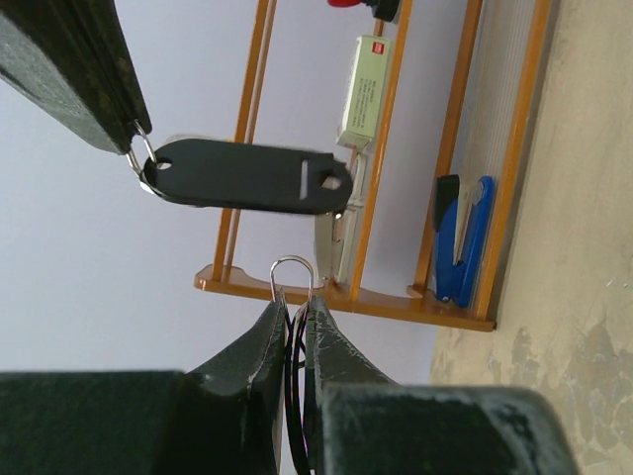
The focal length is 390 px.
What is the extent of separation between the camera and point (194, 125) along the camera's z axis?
54.2cm

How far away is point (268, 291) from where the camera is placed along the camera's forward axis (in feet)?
1.180

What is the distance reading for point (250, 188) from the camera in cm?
8.5

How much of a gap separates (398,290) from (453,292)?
5.08 inches

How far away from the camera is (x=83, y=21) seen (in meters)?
0.077

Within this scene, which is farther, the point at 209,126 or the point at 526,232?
the point at 209,126

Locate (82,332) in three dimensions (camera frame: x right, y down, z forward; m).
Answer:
(-0.329, 0.127, 0.524)

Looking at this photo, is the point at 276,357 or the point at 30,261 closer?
the point at 276,357

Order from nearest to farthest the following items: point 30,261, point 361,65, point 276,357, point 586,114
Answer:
point 276,357 < point 586,114 < point 361,65 < point 30,261

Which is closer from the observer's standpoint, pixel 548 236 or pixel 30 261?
pixel 548 236

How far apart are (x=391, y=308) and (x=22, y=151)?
0.530 meters

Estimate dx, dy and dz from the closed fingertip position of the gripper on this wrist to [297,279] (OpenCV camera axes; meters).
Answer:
(-0.027, 0.031, 0.408)

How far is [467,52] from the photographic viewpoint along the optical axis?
54.9cm

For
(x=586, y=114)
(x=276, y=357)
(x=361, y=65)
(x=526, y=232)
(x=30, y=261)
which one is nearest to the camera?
(x=276, y=357)

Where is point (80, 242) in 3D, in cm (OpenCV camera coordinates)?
(-33.2, 0.3, 52.5)

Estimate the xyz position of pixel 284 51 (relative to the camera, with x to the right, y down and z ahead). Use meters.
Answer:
(-0.054, -0.275, 0.557)

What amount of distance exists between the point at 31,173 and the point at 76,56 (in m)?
0.565

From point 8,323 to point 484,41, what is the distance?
0.755m

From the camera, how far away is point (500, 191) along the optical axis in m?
0.395

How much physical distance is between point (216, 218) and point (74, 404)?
530 millimetres

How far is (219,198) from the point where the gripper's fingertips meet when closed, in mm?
74

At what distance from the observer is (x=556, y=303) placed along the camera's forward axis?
0.321 meters

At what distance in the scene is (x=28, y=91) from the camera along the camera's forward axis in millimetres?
88

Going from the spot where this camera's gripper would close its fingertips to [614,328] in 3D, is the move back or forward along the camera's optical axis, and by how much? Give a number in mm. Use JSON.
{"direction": "forward", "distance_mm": 116}

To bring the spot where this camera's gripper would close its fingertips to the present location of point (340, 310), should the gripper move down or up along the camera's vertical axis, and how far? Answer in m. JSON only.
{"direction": "down", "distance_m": 0.042}

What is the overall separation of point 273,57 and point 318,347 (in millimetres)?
550

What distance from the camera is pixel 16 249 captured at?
1.691 ft
